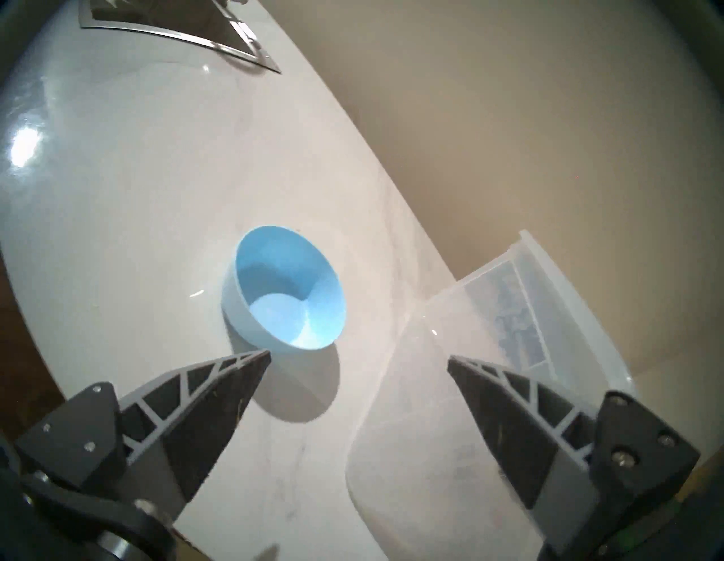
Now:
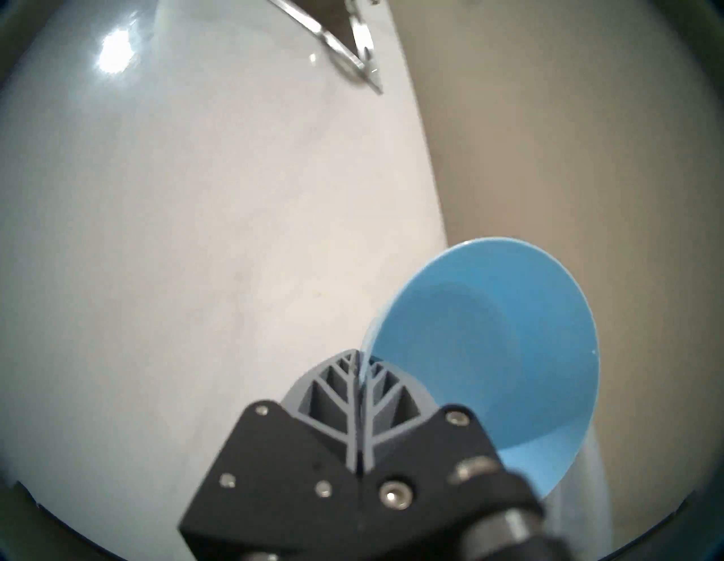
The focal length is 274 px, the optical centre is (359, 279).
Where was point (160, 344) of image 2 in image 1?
[206, 273]
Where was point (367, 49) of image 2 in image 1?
[253, 41]
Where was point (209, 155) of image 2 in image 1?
[182, 155]
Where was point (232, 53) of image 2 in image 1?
[162, 84]
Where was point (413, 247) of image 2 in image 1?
[359, 184]
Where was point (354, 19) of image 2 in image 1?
[234, 22]
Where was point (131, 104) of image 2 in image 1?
[119, 137]
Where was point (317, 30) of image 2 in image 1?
[210, 43]
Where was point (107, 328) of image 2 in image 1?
[169, 268]
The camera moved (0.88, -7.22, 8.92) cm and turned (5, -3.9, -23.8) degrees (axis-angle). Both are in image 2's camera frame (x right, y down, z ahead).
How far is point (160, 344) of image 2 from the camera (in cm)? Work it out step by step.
Same point in image 1: (206, 273)
Lens distortion: too large to triangulate
Depth by eye ≈ 14.5 cm
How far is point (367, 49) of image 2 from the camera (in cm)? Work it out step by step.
Same point in image 1: (253, 41)
Lens distortion: too large to triangulate
Depth by eye ≈ 48.8 cm
